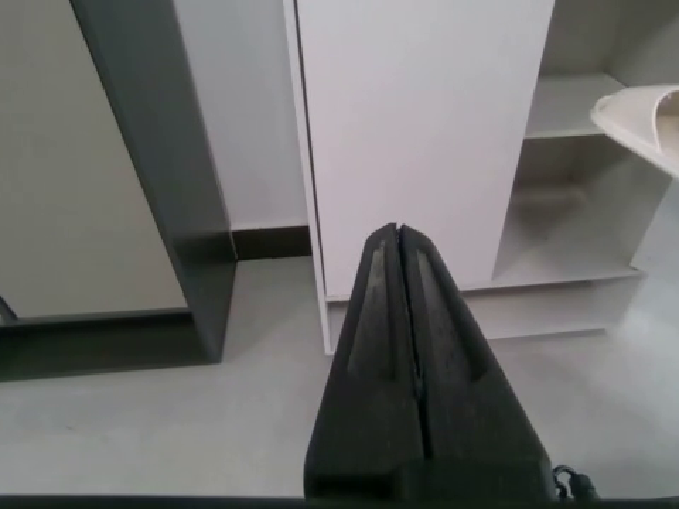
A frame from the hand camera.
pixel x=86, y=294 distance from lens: 64 centimeters
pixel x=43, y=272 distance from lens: 61 centimeters
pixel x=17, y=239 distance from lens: 58 centimeters
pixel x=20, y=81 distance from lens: 47 centimeters
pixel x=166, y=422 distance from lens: 69 centimeters
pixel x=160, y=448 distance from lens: 66 centimeters
